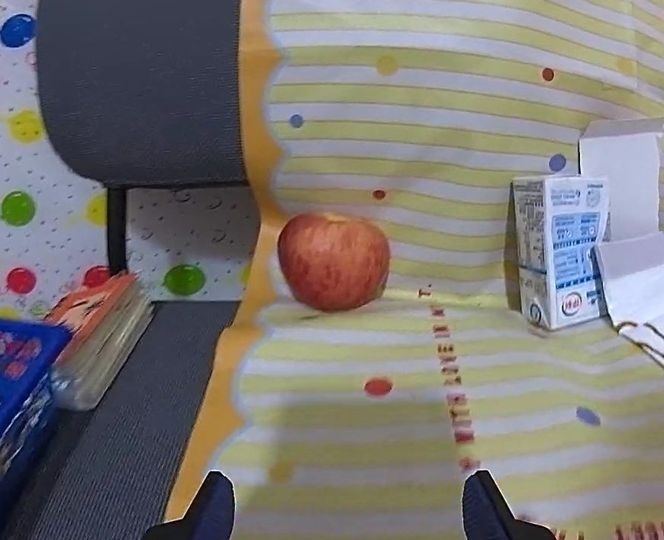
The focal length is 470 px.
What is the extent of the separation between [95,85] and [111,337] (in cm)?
20.0

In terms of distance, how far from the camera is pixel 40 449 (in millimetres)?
207

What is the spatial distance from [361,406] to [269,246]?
182 mm

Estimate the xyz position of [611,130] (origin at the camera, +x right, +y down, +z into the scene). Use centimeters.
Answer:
(21.0, -11.8, 30.7)

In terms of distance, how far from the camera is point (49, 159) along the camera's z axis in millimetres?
448

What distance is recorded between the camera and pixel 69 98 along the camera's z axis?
32.1 cm

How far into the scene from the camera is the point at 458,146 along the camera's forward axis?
0.319 m

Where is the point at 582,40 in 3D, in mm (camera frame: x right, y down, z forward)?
(177, -178, 283)

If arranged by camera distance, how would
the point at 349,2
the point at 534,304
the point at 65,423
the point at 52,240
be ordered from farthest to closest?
the point at 52,240, the point at 534,304, the point at 349,2, the point at 65,423

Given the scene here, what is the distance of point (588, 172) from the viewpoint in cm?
32.4

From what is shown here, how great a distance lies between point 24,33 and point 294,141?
339 millimetres

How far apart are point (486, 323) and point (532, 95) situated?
16.7 cm

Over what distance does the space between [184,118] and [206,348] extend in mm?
170

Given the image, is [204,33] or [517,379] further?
[204,33]

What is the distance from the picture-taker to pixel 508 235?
0.354m

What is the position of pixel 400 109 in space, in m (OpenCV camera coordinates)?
(0.046, -0.113, 0.313)

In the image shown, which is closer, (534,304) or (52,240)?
(534,304)

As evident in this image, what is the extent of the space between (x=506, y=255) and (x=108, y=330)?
0.977ft

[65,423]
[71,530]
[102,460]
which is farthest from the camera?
[65,423]

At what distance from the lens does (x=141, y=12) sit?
30.2 cm

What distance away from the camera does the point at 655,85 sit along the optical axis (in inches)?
11.58

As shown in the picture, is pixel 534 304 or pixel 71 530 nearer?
pixel 71 530

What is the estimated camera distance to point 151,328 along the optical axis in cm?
32.1
